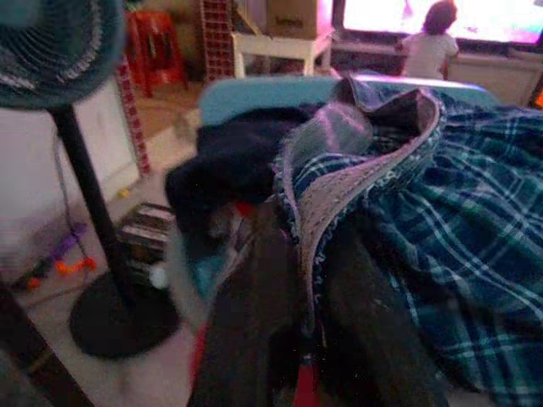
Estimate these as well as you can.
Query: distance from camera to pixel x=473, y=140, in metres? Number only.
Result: 0.191
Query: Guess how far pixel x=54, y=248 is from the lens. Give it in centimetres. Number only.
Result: 103.1
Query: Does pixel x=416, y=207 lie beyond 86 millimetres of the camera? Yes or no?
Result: Yes
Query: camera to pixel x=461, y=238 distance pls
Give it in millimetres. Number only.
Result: 121
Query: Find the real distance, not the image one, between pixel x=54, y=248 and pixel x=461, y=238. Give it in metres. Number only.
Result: 1.171
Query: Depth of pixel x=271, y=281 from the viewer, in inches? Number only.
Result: 2.4
